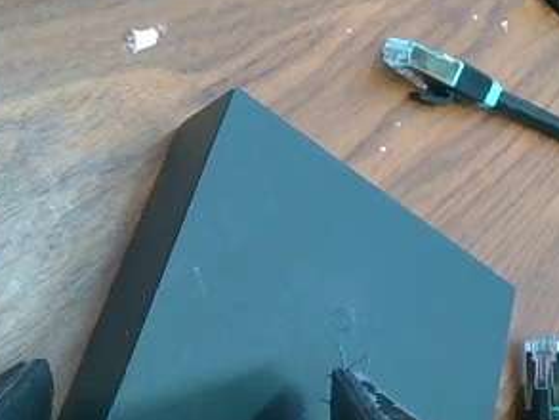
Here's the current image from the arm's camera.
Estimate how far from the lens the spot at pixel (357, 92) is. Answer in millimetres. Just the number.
226
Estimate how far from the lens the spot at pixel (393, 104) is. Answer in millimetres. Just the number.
234
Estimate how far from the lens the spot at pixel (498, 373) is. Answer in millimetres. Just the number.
189
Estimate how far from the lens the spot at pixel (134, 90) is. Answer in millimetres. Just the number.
180
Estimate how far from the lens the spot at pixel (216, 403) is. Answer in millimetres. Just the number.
142
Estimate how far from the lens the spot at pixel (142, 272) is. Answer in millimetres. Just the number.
151
